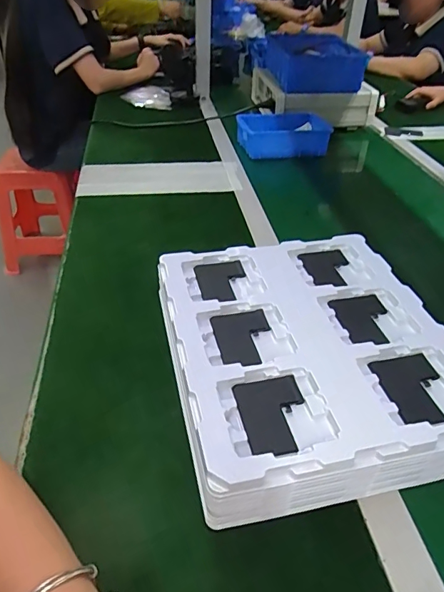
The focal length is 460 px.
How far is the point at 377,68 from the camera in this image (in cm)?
175.7

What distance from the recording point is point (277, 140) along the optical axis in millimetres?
1025

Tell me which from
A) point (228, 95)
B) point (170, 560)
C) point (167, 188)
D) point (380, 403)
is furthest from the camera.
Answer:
point (228, 95)

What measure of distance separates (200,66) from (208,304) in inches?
41.62

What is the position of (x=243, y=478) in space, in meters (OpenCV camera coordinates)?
(0.016, 0.139, 0.347)

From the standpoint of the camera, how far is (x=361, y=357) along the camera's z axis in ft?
1.494

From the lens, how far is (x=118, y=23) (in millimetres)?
2070

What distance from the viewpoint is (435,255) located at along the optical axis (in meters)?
0.696

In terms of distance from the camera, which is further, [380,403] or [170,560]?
[380,403]

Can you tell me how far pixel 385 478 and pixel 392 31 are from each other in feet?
6.917

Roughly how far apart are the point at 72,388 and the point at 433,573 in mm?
368

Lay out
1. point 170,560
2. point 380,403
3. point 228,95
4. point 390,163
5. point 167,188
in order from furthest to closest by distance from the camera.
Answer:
point 228,95, point 390,163, point 167,188, point 380,403, point 170,560

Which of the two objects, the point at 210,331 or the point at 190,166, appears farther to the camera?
the point at 190,166

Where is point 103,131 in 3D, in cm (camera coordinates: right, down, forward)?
(-29.8, -41.3, 114.9)

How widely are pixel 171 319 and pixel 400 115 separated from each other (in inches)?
48.44

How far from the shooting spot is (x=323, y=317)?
49.7 cm

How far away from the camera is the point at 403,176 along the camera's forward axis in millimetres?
1268

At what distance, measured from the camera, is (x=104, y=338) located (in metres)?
0.551

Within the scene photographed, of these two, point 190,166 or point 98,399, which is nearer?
point 98,399

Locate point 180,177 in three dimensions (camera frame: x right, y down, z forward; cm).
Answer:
(-8.6, -24.3, 94.1)

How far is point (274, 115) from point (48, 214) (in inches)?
60.99

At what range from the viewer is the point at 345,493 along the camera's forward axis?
394mm

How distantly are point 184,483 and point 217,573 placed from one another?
0.079 metres
